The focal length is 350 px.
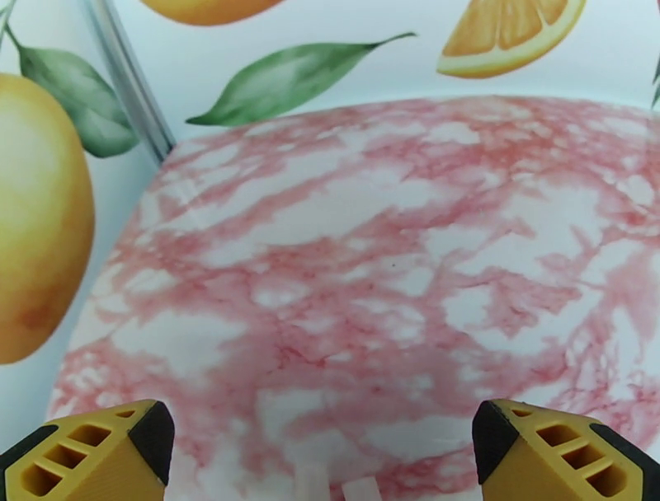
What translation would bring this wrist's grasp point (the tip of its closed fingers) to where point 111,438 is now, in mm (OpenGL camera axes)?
(-54, 4, 27)

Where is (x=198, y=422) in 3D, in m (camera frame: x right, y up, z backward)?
(-0.069, -0.093, -0.169)

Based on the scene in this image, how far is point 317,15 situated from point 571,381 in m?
0.397

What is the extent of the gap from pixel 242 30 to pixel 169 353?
13.58 inches

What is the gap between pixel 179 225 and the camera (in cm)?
29.3

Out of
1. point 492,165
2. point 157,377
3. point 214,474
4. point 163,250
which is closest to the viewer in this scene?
point 214,474

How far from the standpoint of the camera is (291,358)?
0.610 ft

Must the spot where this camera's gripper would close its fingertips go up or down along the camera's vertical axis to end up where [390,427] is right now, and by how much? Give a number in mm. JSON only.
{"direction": "down", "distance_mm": 33}

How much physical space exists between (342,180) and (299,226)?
56 millimetres

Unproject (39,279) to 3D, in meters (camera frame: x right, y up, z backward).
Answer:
(-0.283, -0.025, -0.257)

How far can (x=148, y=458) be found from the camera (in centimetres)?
7.4

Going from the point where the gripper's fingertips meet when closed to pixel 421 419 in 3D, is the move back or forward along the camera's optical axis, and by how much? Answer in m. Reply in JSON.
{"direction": "forward", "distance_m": 0.057}

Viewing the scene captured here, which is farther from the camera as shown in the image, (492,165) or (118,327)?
(492,165)

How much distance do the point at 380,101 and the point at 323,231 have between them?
219 mm

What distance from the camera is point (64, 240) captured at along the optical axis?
0.297 m

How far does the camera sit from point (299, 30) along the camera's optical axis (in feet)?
1.085

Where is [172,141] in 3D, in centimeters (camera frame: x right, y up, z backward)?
(-21.4, 16.1, -44.5)

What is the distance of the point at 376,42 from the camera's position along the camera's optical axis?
1.093 ft

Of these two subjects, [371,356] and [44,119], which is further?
[44,119]

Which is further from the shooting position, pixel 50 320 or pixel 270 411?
pixel 50 320

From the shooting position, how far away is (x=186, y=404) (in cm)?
17.8

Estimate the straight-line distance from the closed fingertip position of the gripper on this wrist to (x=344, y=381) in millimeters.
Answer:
82

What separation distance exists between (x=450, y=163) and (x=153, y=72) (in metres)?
0.379

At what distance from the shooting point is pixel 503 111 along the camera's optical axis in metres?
0.300

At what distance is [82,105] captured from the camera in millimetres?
310

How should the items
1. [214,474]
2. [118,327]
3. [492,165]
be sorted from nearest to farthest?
[214,474], [118,327], [492,165]

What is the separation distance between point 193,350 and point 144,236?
149 millimetres
